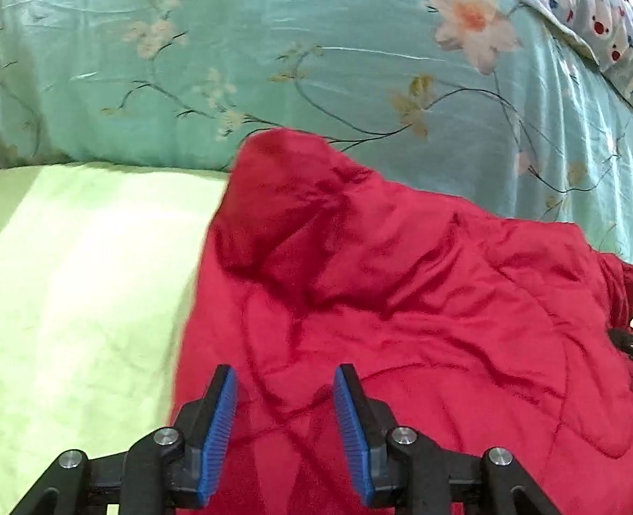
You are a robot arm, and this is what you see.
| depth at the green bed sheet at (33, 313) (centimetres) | 19 |
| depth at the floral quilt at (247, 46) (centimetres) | 25 |
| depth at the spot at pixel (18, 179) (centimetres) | 27 |
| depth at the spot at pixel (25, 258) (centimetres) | 21 |
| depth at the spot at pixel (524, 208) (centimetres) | 37 |
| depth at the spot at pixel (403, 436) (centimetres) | 7 |
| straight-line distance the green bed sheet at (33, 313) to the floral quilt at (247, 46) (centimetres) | 29 |
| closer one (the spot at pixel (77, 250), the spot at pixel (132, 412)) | spot at pixel (132, 412) |
